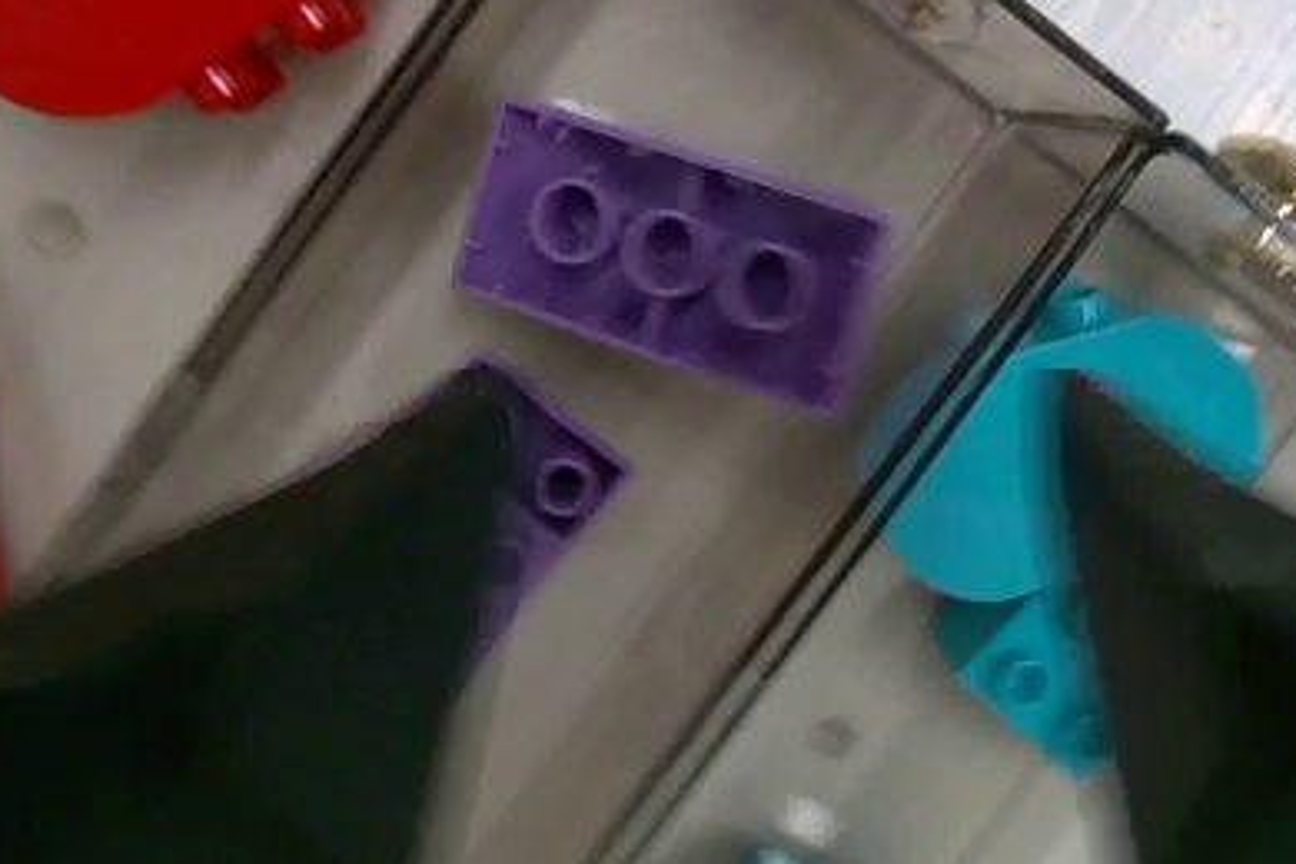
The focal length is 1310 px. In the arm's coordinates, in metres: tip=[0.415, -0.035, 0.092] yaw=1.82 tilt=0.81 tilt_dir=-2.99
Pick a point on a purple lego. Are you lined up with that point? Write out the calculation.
Purple lego: at (689, 260)
Where the gripper would land, going straight down: (749, 335)
Gap right in the image ≈ -0.008 m
Gap up in the image ≈ 0.011 m
Image right, in the arm's axes = (cos(yaw), sin(yaw)) = (cos(1.82), sin(1.82)) = (-0.247, 0.969)
Image up, in the arm's axes = (-sin(yaw), cos(yaw)) = (-0.969, -0.247)
Move = gap right × image right + gap up × image up = -0.008 × (-0.247, 0.969) + 0.011 × (-0.969, -0.247) = (-0.009, -0.010) m
New position = tip + move = (0.415, -0.035) + (-0.009, -0.010) = (0.406, -0.045) m
Distance to move = √((-0.009)² + (-0.010)²) = 0.013 m
Lined up (within 0.02 m)? 0.013 < 0.02, so yes
